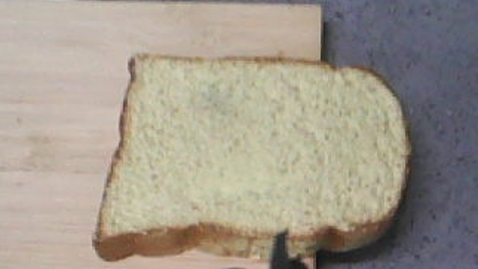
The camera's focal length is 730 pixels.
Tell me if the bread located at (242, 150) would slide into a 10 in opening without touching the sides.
yes
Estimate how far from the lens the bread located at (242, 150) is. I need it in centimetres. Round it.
Close to 35 cm.
